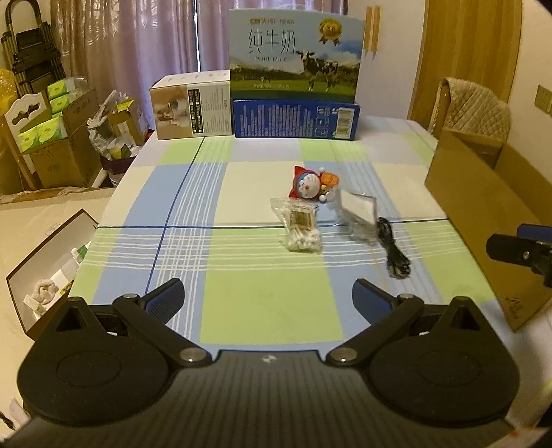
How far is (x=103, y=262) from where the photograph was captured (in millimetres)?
304

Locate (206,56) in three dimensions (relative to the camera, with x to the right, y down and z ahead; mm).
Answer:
(-363, -946, 1257)

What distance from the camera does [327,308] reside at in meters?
0.269

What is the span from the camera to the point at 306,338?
24.2 cm

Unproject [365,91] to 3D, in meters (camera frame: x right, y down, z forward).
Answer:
(0.451, -0.600, 1.043)

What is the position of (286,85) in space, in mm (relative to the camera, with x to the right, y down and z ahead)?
(36, -279, 489)

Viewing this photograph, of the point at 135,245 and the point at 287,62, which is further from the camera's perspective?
the point at 287,62

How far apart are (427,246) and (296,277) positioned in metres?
0.211

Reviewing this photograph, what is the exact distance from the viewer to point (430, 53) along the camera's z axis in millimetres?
559

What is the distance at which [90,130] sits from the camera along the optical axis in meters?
0.852

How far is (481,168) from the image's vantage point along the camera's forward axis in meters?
0.282

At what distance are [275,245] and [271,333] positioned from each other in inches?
4.89

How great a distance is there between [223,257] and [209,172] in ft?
0.662

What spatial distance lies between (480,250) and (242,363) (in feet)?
1.339

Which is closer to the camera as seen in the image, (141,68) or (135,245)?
(135,245)

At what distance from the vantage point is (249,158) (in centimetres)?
49.8

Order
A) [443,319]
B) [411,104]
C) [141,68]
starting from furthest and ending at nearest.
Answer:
[141,68] > [411,104] > [443,319]

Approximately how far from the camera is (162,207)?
389mm

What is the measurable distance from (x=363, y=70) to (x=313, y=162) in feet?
2.867

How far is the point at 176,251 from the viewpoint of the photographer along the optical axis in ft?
1.074

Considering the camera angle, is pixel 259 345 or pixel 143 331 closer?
pixel 143 331

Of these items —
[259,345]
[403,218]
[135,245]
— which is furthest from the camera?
[403,218]

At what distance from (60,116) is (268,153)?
89.0 cm
